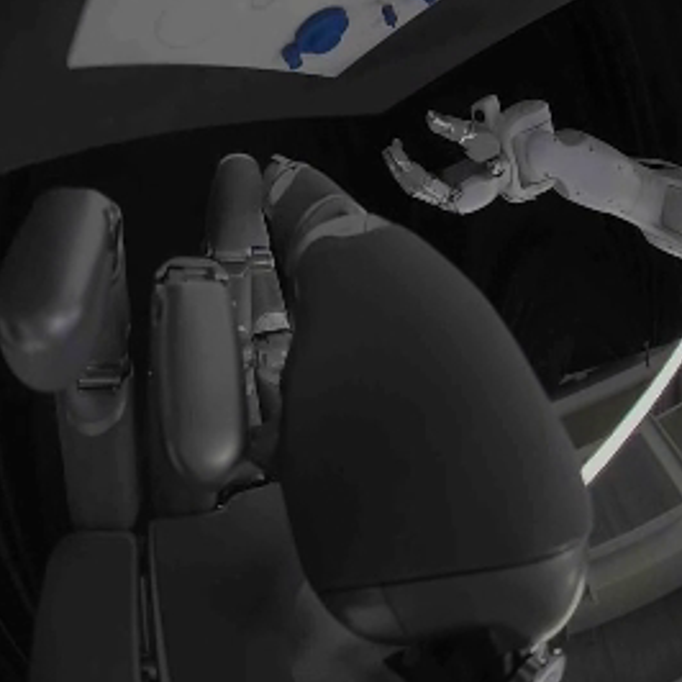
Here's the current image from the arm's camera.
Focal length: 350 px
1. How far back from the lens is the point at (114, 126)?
approximately 27.7 cm
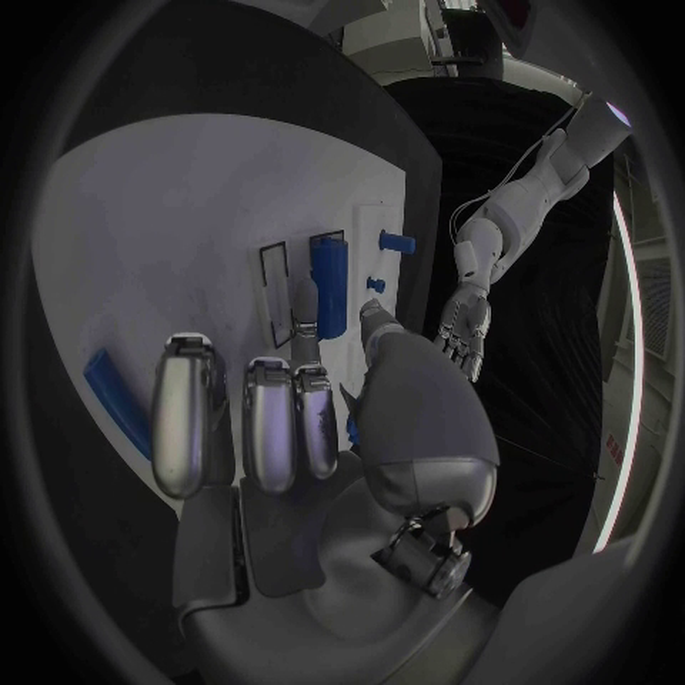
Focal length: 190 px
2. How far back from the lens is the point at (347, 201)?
approximately 16.5 cm
